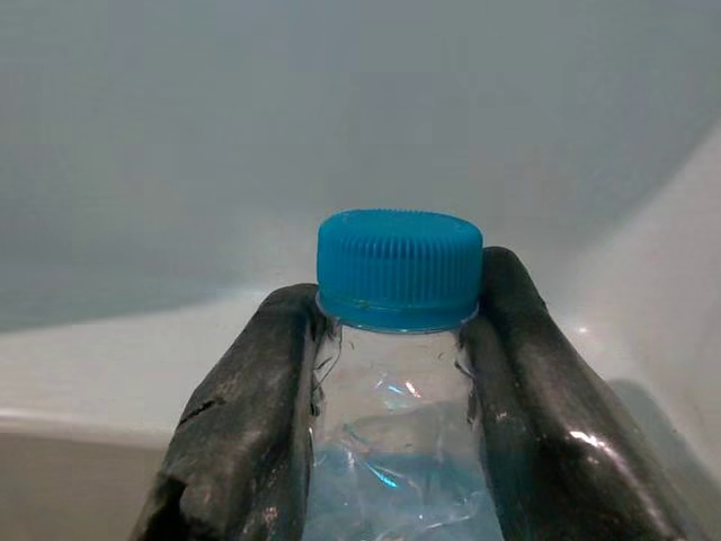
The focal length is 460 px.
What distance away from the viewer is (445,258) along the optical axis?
7.2 centimetres

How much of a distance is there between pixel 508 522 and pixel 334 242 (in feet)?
0.166

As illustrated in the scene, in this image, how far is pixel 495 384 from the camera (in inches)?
2.70

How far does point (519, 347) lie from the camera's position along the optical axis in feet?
0.218

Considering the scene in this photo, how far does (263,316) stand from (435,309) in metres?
0.030

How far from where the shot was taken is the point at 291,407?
0.062 metres

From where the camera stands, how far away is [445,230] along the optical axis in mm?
75

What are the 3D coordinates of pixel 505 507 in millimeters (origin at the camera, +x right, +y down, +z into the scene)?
(22, 36, 68)

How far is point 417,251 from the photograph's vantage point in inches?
2.79

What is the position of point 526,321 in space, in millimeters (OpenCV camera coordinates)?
(26, 9, 70)

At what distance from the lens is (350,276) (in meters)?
0.075

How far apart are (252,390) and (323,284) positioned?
0.024 metres

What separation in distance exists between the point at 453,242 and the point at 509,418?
27 mm

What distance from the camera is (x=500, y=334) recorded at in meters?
0.071

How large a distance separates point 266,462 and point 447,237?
42 mm

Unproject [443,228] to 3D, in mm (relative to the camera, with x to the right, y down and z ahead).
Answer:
(14, -6, 76)

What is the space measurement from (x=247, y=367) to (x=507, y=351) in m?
0.039

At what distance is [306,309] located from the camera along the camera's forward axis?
0.082m
